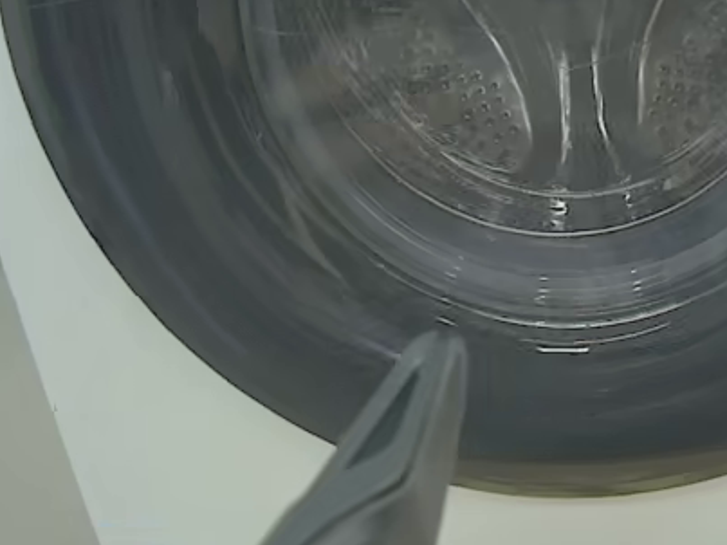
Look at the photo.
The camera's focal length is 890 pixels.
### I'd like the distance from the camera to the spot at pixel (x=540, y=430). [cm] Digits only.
47.2

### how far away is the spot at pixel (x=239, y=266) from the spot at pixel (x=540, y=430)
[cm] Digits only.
17.4

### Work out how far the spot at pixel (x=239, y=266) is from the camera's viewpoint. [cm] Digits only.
47.3

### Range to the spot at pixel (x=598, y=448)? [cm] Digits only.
46.8

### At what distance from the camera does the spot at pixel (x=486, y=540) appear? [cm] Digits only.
56.5

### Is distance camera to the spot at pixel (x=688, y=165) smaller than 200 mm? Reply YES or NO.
NO

